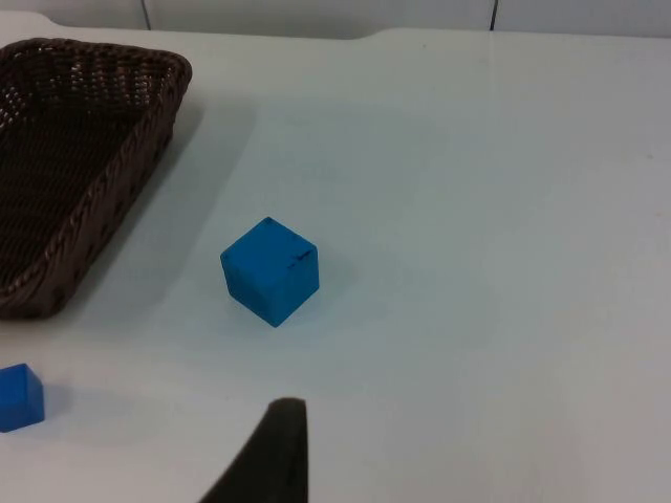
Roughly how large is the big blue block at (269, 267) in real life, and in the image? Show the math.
Actual size ≈ 6.7 cm
Edges: (241, 236), (302, 302)
Size in pixels = √((302 - 241)² + (302 - 236)²) = 90 px
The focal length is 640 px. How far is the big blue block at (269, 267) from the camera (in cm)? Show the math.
Depth = focal length × actual size / size in pixels = 640 × 6.7 / 90 = 47.6 cm
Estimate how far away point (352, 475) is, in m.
0.40
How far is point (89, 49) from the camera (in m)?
0.60
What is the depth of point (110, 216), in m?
0.50
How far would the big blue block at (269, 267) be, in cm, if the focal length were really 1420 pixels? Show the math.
Depth = focal length × actual size / size in pixels = 1420 × 6.7 / 90 = 105.7 cm
